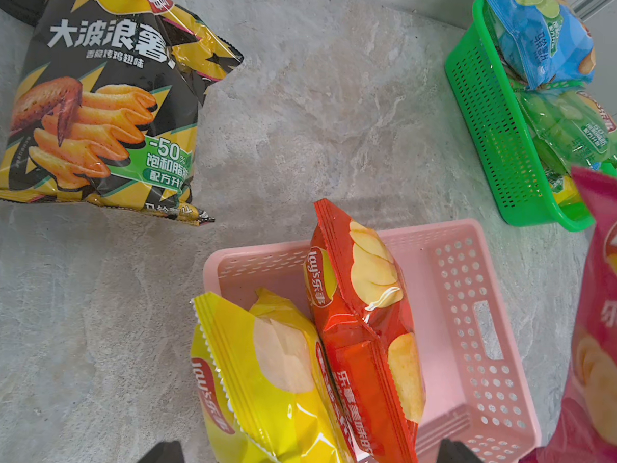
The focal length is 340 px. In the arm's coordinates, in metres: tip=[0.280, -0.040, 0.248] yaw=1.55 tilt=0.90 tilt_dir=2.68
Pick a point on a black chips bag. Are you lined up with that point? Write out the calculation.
Black chips bag: at (124, 61)
Going straight down, the gripper lands at: (241, 425)
Offset right in the picture ≈ -0.080 m
Offset up in the picture ≈ 0.224 m
Picture right, in the arm's axes = (cos(yaw), sin(yaw)) = (cos(1.55), sin(1.55)) = (0.021, 1.000)
Picture up, in the arm's axes = (-sin(yaw), cos(yaw)) = (-1.000, 0.021)
Move = offset right * picture right + offset up * picture up = -0.080 * (0.021, 1.000) + 0.224 * (-1.000, 0.021) = (-0.226, -0.075) m
Goal = tip + move = (0.280, -0.040) + (-0.226, -0.075) = (0.054, -0.115) m
Distance to move = sqrt((-0.226)^2 + (-0.075)^2) = 0.238 m
Lined up (within 0.02 m)? 0.238 >= 0.02, so no
